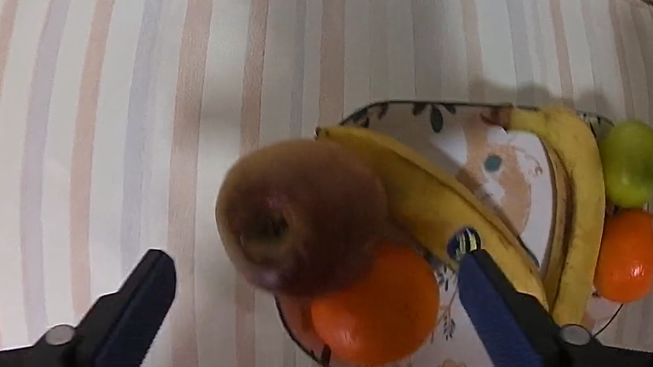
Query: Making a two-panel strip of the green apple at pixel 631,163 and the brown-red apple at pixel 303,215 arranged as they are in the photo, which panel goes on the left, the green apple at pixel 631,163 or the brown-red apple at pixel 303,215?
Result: The brown-red apple.
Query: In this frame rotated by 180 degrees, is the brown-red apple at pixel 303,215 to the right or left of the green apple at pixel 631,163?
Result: Right.
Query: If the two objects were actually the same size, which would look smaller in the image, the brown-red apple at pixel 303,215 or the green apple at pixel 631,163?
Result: The green apple.
